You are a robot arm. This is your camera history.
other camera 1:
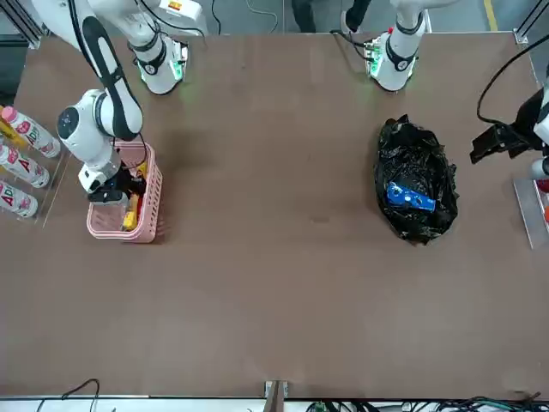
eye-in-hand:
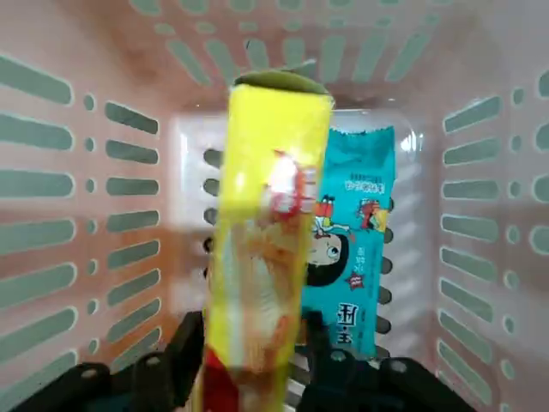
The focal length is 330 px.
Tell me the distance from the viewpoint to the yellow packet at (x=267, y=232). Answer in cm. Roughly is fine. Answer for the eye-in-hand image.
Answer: 11
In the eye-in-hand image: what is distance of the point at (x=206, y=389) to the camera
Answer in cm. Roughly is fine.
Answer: 11
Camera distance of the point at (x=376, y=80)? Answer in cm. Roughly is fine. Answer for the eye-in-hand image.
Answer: 17
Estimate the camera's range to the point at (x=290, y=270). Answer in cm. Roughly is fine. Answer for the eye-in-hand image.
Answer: 11
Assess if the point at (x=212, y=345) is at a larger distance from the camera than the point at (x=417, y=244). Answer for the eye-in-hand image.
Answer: no
